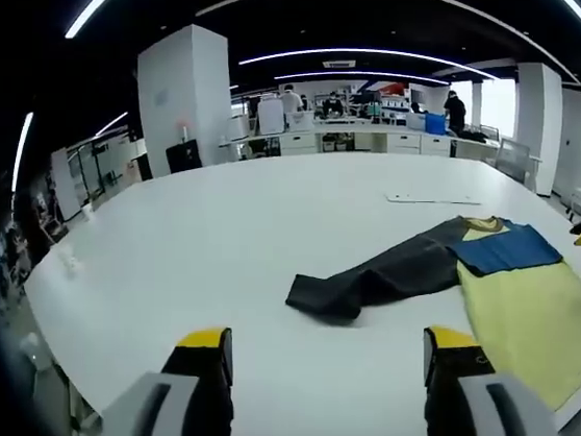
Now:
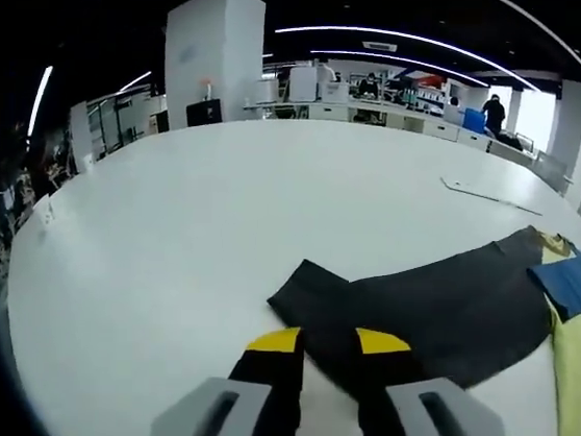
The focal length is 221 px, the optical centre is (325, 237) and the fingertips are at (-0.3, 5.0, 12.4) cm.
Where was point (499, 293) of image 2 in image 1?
[417, 265]
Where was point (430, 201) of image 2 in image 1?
[374, 215]
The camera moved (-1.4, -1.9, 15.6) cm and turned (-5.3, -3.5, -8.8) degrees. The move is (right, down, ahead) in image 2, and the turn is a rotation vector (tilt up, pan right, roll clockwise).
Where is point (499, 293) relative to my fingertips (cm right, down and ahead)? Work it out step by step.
Same point in image 1: (417, 265)
Lens distortion: too large to triangulate
Depth: about 16.0 cm
Right of the camera: about 17.0 cm
Down from the camera: about 5.5 cm
From the fingertips = (right, down, depth) - fingertips = (17.0, 5.5, 16.0) - (-0.3, 5.0, 12.4) = (17.3, 0.5, 3.6) cm
If I closed now, would that point be between the fingertips? no
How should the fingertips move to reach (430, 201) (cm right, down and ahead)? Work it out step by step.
Same point in image 1: (374, 215)
Lens distortion: too large to triangulate
Depth: about 30.7 cm
Right of the camera: about 16.1 cm
Down from the camera: about -5.5 cm
From the fingertips = (right, down, depth) - fingertips = (16.1, -5.5, 30.7) - (-0.3, 5.0, 12.4) = (16.4, -10.5, 18.3) cm
If I closed now, would that point be between the fingertips? no
